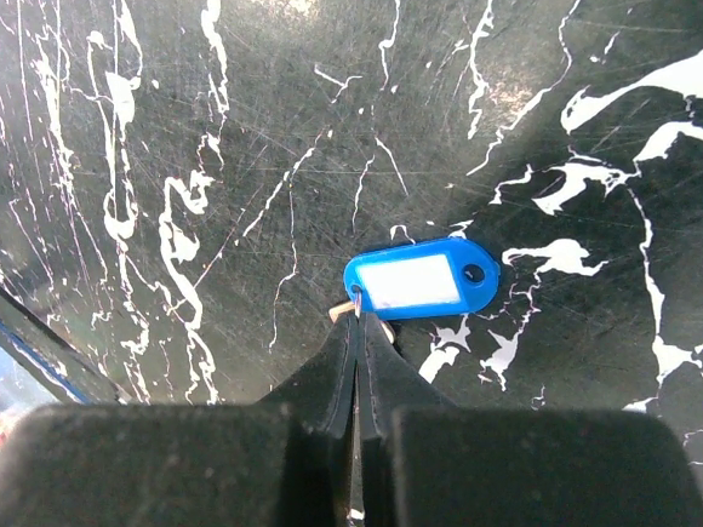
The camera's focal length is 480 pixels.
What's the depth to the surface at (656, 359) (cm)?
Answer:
11.1 cm
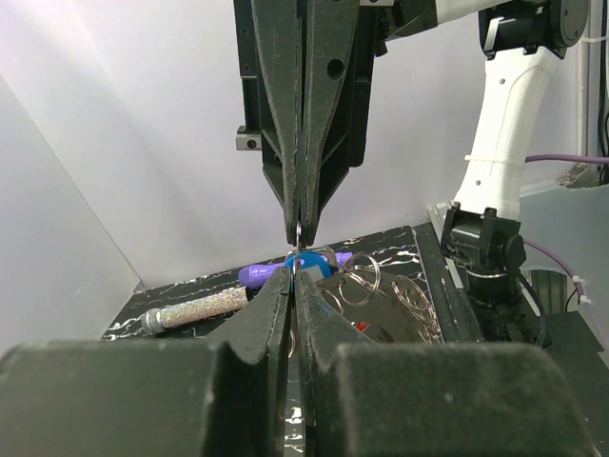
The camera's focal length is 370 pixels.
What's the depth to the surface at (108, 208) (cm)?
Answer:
87.5 cm
